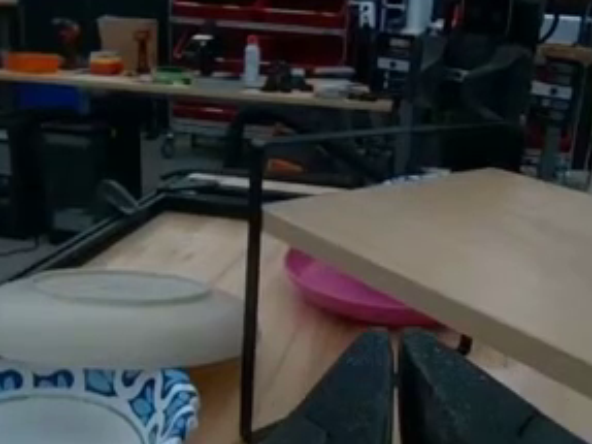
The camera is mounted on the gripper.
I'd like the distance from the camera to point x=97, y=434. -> The camera is 38.4cm from point x=97, y=434.
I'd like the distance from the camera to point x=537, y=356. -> The camera is 21.7cm from point x=537, y=356.
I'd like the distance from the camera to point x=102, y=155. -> The camera is 350.8cm from point x=102, y=155.
